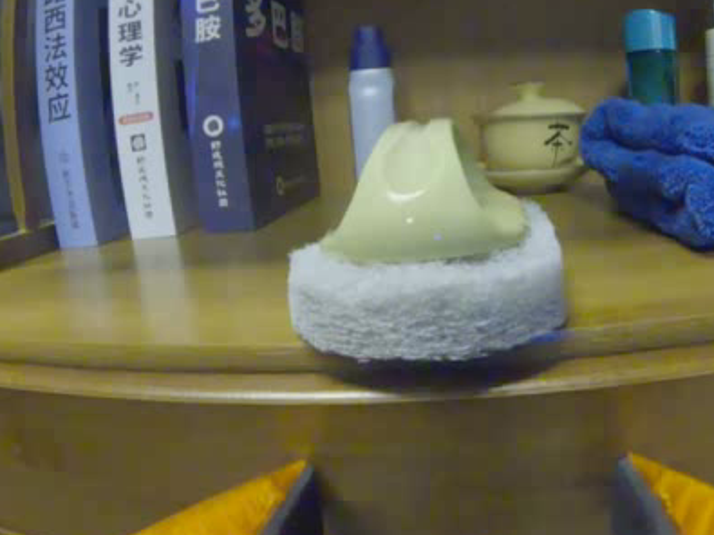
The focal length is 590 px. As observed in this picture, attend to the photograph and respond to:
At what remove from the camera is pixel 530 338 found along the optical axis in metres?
0.14

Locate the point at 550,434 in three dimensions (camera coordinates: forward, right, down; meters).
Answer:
(0.136, 0.047, 0.048)

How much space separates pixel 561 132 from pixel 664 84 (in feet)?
0.31

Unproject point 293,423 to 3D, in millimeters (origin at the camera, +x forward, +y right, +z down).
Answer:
(147, -17, 45)

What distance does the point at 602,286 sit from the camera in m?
0.17

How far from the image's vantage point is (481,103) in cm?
47.7

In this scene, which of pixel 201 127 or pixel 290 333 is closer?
pixel 290 333

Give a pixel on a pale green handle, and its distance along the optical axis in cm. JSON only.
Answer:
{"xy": [413, 203], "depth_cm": 14.2}

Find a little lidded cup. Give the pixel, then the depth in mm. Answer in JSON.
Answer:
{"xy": [534, 132], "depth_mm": 362}

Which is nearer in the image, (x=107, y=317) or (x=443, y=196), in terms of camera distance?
(x=443, y=196)

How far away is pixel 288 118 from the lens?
43.3cm

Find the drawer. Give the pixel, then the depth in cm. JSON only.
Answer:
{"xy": [460, 479], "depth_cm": 14.3}

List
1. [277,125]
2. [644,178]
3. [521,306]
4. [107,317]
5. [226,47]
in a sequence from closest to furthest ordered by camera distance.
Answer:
1. [521,306]
2. [107,317]
3. [644,178]
4. [226,47]
5. [277,125]

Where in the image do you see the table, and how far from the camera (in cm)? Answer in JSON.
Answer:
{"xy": [116, 308], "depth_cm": 21.0}

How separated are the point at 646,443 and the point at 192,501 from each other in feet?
0.42

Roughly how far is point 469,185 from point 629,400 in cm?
7.4

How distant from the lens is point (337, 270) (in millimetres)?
143

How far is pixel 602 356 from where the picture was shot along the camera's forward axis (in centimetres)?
13.9

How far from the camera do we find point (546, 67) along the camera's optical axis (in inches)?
18.07

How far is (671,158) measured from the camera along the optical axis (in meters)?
0.21

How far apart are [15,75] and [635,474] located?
41.0 cm
